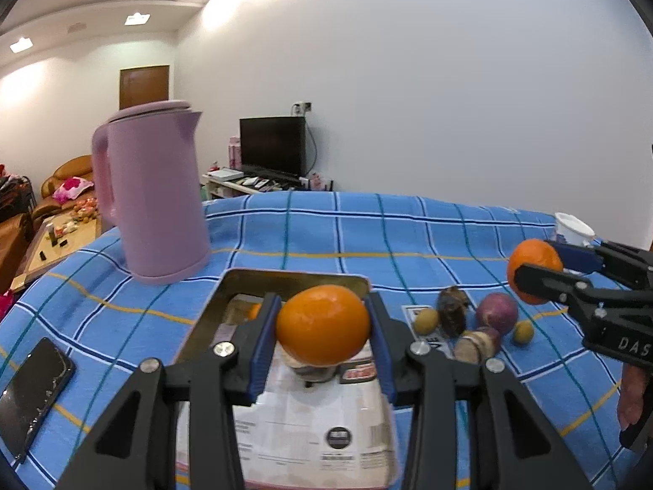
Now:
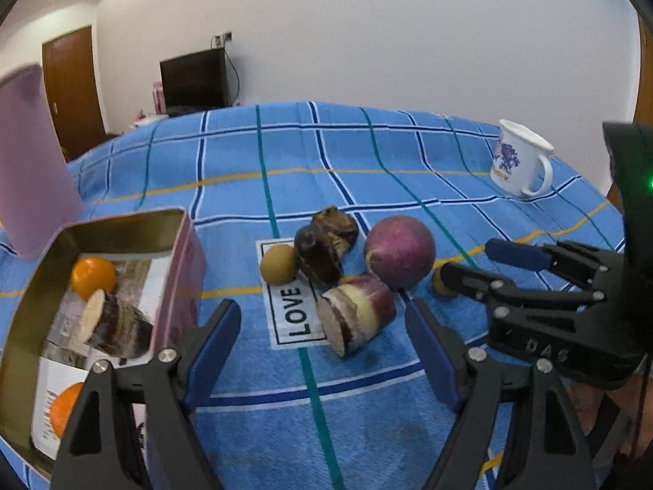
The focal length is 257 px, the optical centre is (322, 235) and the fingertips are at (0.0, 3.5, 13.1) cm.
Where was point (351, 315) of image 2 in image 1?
[483, 347]
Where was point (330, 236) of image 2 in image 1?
[459, 304]
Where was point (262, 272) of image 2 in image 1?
[414, 326]
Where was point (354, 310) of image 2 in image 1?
[484, 345]
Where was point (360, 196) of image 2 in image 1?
[463, 278]
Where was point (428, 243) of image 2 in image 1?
[516, 309]
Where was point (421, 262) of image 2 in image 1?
[512, 321]
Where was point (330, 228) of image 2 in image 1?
[456, 299]
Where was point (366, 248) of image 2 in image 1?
[480, 313]
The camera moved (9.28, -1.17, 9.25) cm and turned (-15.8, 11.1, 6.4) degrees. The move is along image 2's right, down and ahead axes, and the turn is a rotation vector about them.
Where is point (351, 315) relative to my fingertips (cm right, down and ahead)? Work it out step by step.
In image 1: (483, 347)
Lens distortion: too large to triangulate
Depth ≈ 12.5 cm
Right of the camera ≈ 1.4 cm
Down from the camera ≈ 4.1 cm
Offset = (right, down, depth) − fingertips = (1.4, 4.1, 12.5) − (0.0, 3.5, 13.1) = (1.4, 0.6, -0.6) cm
Between the fingers? yes
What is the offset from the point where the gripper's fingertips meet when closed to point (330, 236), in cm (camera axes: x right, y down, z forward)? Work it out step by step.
In image 1: (459, 304)
Lens distortion: too large to triangulate
Depth ≈ 18.0 cm
Right of the camera = (x − centre x) × depth ÷ focal length = (330 − 322) × 18.0 ÷ 257 = 0.6 cm
Down from the camera = (y − centre y) × depth ÷ focal length = (236 − 235) × 18.0 ÷ 257 = 0.1 cm
Offset = (right, down, depth) − fingertips = (0.6, 0.1, 18.0) − (0.0, 3.5, 13.1) = (0.6, -3.4, 4.9) cm
Between the fingers? no
